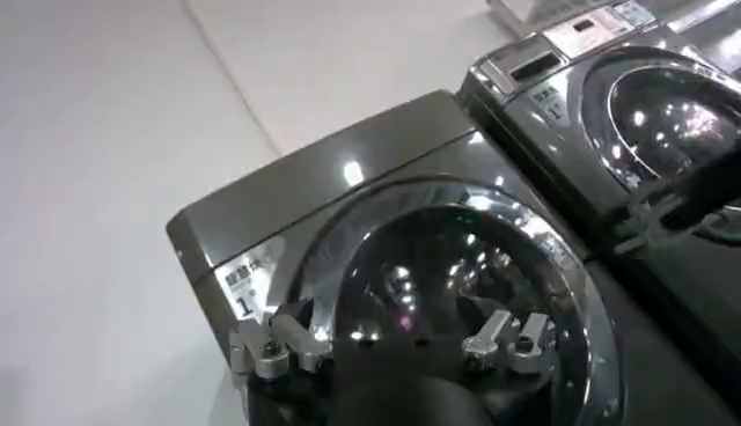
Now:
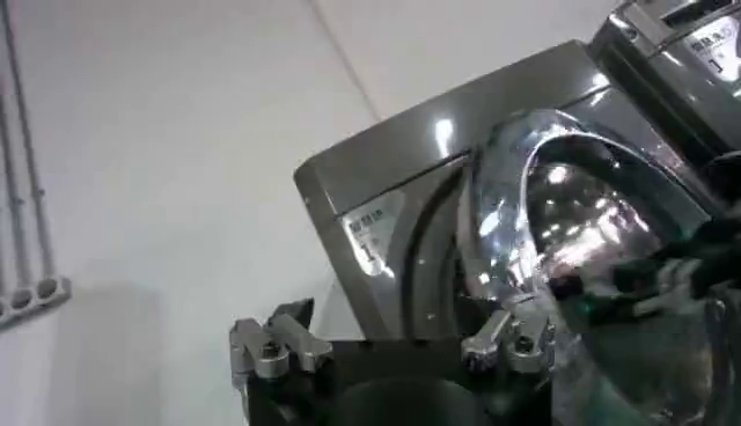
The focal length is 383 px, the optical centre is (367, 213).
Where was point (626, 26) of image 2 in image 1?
[484, 78]
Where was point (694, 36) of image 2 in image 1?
[535, 89]
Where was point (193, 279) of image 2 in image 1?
[68, 347]
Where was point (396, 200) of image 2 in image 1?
[276, 247]
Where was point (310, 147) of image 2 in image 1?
[209, 191]
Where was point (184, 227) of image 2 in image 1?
[57, 287]
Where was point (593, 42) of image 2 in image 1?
[460, 91]
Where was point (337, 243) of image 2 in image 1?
[211, 298]
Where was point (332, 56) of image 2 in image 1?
[232, 98]
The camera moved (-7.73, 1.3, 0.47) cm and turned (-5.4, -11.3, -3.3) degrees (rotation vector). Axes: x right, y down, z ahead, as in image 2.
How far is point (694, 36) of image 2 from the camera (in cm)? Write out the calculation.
In image 1: (535, 89)
Lens distortion: small
Corrected for the turn = (535, 89) rotated by (5.4, 11.3, 3.3) degrees = (654, 43)
Shift in x = 654 - 694 = -40 px
Pixels from centre = 654 - 367 = 287 px
Depth = (focal length × move right - pixels from centre × move ahead) / shift = (383 × (-7.73) - 287 × 0.47) / (-40) = (-2960.59 - 134.89) / (-40) = -3095.48 / (-40) = 77.4 cm
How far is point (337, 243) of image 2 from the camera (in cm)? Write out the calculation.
In image 1: (211, 298)
Lens distortion: small
Corrected for the turn = (211, 298) rotated by (5.4, 11.3, 3.3) degrees = (292, 251)
Shift in x = 292 - 337 = -45 px
Pixels from centre = 292 - 367 = -75 px
Depth = (focal length × move right - pixels from centre × move ahead) / shift = (383 × (-7.73) - (-75) × 0.47) / (-45) = (-2960.59 - (-35.25)) / (-45) = -2925.34 / (-45) = 65.0 cm
